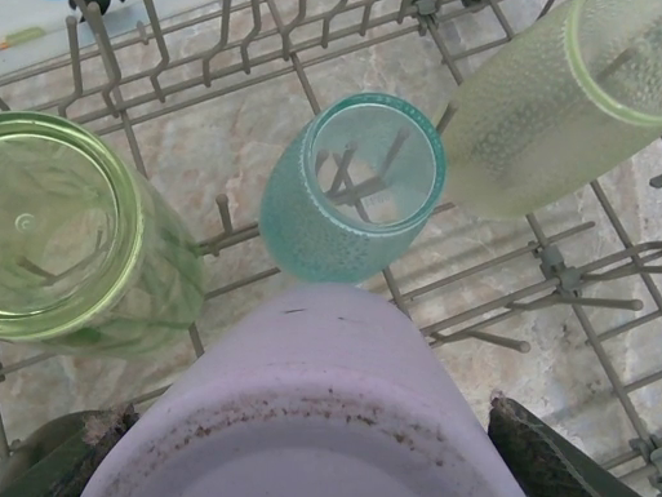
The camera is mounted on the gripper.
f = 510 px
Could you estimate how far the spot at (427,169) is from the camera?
18.7 centimeters.
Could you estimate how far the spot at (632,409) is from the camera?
26.0 centimeters.
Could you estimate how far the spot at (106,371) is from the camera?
29.0 centimeters.
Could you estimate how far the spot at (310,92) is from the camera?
31.9 centimeters.
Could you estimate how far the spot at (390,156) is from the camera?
19.1 centimeters.
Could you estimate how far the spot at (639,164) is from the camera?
34.5 centimeters.
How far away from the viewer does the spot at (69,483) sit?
6.6 centimeters.
